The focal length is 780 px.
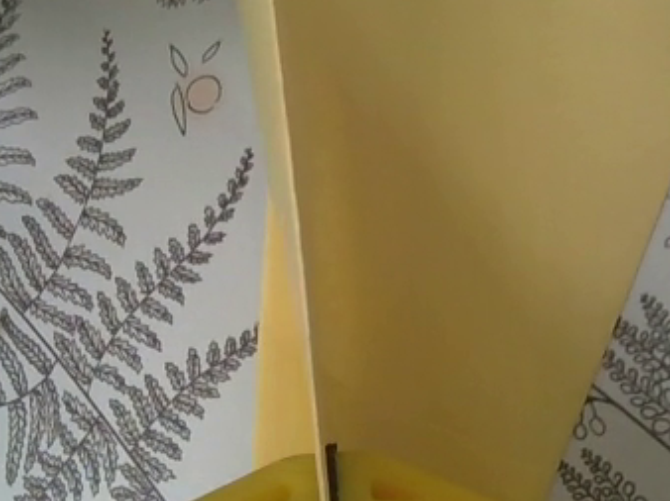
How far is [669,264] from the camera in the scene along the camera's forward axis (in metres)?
0.106

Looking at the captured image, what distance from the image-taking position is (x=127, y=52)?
14.6cm

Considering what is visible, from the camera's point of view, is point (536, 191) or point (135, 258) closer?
point (536, 191)

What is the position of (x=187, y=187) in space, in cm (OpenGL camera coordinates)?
(-2.6, 1.1, -13.3)

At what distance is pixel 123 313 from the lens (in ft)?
0.429

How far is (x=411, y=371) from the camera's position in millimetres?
110

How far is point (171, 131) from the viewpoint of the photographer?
0.138 meters

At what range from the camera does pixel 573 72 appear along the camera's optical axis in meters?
0.115

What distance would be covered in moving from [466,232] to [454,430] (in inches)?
1.09

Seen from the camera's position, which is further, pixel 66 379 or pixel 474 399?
pixel 66 379

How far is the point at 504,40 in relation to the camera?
0.118m

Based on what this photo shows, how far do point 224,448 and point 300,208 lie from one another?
3.8 cm

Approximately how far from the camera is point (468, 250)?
0.112m

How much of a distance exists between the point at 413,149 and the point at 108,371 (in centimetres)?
6.2

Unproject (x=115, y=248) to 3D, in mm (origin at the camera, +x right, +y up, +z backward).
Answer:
(-38, 0, -135)

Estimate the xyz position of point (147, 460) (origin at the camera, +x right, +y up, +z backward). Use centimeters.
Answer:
(-2.9, -3.3, -12.2)

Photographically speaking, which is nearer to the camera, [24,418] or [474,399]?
[474,399]

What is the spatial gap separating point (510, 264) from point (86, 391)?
0.072 meters

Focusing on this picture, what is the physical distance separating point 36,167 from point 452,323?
0.279ft

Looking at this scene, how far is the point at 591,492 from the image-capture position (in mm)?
102

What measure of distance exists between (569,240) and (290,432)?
0.049 meters
